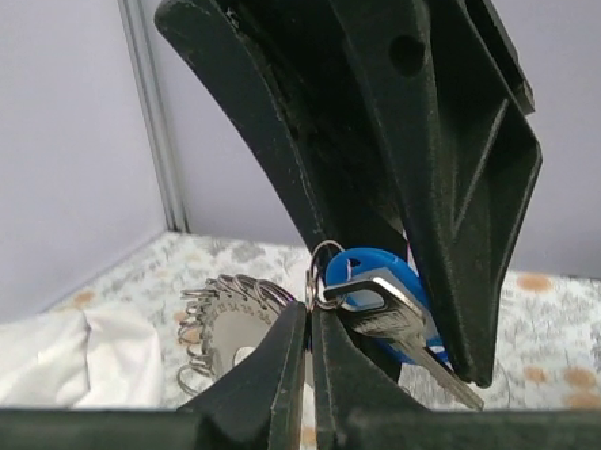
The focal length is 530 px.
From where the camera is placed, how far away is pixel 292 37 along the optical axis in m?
0.15

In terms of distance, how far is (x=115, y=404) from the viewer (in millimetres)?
485

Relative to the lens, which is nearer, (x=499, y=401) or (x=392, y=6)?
(x=392, y=6)

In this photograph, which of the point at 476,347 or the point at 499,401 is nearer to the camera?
the point at 476,347

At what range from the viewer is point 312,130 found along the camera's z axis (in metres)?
0.15

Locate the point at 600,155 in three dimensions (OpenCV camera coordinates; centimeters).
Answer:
(37.1, -8.6, 63.8)

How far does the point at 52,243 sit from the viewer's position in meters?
0.74

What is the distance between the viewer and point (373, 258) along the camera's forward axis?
0.13 metres

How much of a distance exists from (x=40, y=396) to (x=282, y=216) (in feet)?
1.55

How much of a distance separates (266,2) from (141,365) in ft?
1.47

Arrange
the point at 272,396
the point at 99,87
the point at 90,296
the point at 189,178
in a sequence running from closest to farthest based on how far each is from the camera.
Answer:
the point at 272,396, the point at 90,296, the point at 99,87, the point at 189,178

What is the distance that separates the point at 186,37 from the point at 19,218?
644 millimetres

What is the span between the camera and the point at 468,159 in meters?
0.14

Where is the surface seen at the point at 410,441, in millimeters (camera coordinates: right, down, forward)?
(7, 14, 33)

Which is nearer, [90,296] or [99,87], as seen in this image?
[90,296]

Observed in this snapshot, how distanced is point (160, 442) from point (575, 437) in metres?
0.03

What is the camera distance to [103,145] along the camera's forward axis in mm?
811

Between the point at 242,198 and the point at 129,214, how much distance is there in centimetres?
18.4

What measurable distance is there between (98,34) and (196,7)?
73.9cm

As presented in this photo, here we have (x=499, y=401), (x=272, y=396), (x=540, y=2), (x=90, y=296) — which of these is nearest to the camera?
(x=272, y=396)

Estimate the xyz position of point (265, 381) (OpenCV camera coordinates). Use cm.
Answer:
(-0.6, 2.7, 9.0)

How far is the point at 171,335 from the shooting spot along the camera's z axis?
2.013 feet

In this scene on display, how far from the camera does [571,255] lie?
0.70m
